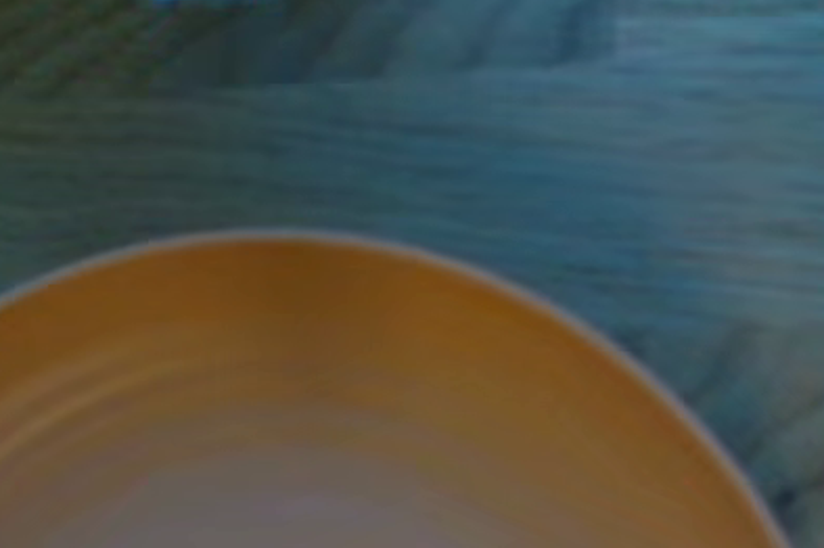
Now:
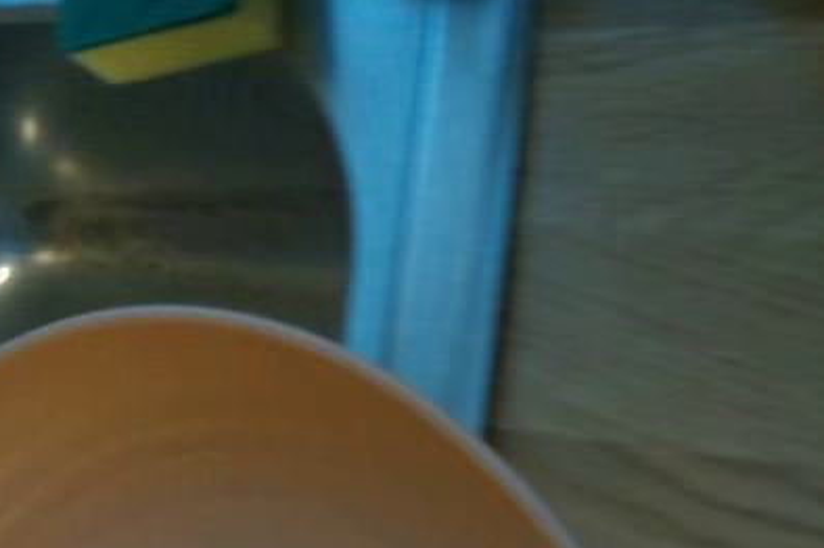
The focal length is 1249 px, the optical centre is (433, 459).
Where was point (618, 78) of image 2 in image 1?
out of view
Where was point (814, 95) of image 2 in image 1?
out of view
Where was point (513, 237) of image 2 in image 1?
out of view
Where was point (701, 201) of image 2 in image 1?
out of view
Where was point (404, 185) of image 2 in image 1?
out of view
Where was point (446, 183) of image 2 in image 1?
out of view
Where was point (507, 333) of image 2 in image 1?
out of view
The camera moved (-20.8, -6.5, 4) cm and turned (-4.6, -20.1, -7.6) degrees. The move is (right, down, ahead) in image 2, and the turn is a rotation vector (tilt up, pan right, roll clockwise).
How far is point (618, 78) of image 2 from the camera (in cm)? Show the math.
Same point in image 1: out of view, so can't triangulate
Estimated depth ≈ 36.0 cm
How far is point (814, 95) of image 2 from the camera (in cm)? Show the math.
Same point in image 1: out of view, so can't triangulate
Estimated depth ≈ 33.3 cm
